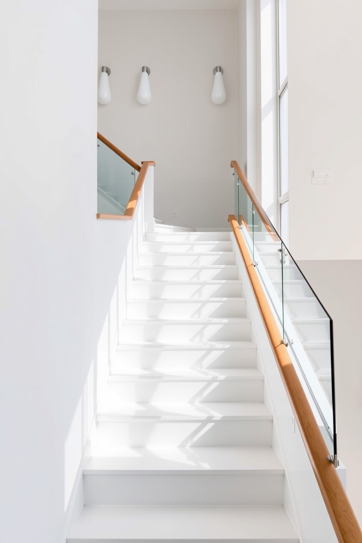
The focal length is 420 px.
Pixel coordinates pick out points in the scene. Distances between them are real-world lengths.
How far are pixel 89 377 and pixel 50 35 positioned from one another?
1883mm

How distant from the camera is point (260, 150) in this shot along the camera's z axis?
5.95 meters

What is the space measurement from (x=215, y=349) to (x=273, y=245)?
3.04ft

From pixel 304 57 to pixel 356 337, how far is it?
3184 millimetres

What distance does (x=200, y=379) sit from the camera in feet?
9.74

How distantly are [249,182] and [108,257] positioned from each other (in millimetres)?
3563

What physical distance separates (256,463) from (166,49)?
710cm

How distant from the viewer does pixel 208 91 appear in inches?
288

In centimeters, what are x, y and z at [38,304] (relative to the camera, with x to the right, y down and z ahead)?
(-62, 14, 180)

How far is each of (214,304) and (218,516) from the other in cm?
185

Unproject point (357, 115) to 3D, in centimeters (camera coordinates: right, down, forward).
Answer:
(193, -171, 455)

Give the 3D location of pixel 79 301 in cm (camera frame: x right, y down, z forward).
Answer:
(-58, 17, 240)

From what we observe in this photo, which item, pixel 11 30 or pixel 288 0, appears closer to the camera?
pixel 11 30

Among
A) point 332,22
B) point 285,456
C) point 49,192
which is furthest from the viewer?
point 332,22

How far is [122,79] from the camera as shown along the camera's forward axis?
7.37 metres

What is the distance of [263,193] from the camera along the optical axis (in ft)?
18.9

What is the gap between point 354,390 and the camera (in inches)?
188

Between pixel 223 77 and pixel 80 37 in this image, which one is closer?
pixel 80 37

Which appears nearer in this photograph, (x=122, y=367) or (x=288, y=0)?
(x=122, y=367)

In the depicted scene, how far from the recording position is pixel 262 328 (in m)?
3.12

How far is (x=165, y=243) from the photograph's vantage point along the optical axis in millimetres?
4781

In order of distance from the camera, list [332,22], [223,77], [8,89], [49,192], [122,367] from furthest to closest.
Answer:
[223,77] → [332,22] → [122,367] → [49,192] → [8,89]

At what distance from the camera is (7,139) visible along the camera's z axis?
1.53 meters
